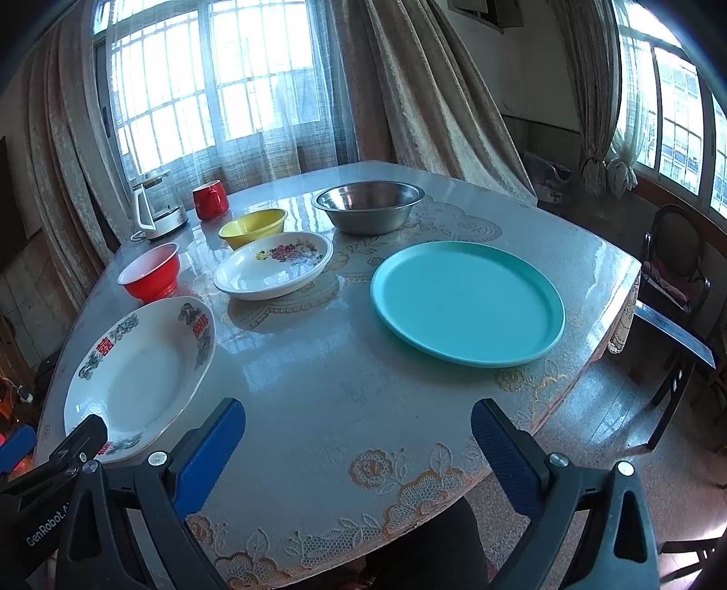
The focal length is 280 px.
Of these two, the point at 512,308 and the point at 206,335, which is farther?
the point at 512,308

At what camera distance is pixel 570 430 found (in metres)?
0.779

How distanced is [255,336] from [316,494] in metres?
0.164

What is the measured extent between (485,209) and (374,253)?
0.279 metres

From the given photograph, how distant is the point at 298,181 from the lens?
2.553ft

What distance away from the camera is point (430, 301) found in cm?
26.9

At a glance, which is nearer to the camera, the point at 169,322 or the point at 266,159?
the point at 169,322

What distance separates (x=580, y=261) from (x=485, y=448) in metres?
0.388

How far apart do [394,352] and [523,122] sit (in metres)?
2.494

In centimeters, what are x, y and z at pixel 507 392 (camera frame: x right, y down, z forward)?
(11.4, 5.7, 18.5)

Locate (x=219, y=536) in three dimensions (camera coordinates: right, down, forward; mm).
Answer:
(-87, 139, 119)

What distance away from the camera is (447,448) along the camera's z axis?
0.526 feet

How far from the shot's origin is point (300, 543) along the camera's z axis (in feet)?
0.395

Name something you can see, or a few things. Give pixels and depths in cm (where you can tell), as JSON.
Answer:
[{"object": "steel bowl", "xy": [368, 204]}, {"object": "whole teal plate", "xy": [468, 302], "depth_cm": 26.3}]

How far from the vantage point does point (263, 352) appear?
241 millimetres

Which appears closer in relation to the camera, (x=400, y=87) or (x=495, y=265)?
(x=495, y=265)

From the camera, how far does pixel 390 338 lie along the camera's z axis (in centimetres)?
24.0

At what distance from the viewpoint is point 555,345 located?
21.1 cm
